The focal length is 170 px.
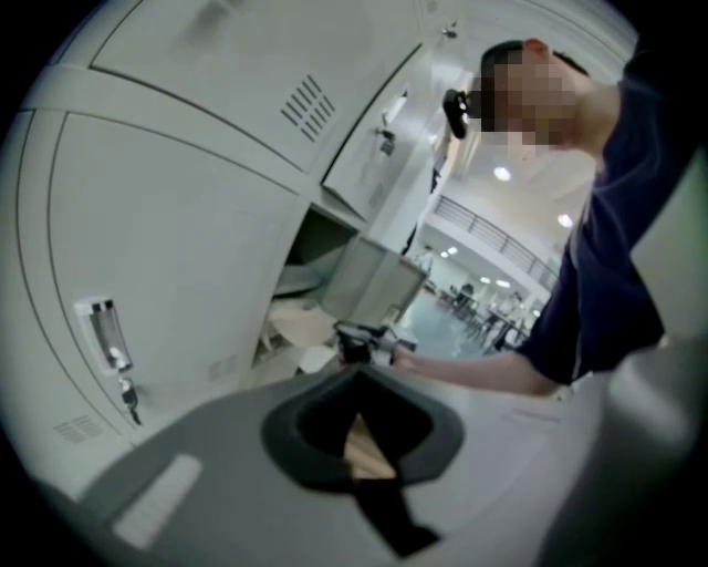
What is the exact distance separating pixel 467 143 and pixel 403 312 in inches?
228.08

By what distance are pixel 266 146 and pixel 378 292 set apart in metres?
0.455

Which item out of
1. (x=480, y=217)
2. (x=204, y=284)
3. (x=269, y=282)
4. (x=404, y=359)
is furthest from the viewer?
(x=480, y=217)

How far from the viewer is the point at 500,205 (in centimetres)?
425.4

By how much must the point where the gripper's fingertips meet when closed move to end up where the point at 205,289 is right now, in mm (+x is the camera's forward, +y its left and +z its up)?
(55, 194, 46)

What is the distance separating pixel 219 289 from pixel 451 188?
6683mm

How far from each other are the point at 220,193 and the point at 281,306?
0.300 meters

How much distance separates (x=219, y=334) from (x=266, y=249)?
0.520ft

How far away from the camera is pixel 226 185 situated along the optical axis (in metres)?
0.128

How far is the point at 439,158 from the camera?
3878 mm

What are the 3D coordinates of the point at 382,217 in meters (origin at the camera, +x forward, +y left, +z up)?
(0.505, -0.084, 0.211)

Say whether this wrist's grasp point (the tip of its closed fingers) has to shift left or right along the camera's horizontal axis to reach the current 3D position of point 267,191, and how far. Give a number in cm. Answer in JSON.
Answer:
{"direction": "left", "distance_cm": 11.5}

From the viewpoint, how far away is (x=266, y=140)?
131 millimetres

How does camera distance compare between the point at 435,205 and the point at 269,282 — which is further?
the point at 435,205

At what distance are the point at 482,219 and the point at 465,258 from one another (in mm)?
1483

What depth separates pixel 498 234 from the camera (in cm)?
453.1

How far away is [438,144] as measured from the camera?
3.265 m

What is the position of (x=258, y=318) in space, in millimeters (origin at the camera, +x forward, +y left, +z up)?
(288, 185, -66)

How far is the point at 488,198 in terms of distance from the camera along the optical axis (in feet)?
14.398

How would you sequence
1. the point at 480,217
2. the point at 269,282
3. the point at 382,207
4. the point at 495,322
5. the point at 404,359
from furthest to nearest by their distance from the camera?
the point at 480,217, the point at 495,322, the point at 382,207, the point at 404,359, the point at 269,282

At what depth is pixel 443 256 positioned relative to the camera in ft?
17.954

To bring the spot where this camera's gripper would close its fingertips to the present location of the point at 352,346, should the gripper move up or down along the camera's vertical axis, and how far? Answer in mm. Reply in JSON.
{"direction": "down", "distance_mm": 88}

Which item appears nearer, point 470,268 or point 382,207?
point 382,207

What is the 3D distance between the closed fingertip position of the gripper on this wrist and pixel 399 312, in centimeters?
45.3

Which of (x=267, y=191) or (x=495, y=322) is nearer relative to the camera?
(x=267, y=191)

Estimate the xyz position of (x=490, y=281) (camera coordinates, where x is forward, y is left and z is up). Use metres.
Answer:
(4.936, -4.749, 0.067)

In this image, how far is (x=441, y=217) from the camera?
17.068 feet
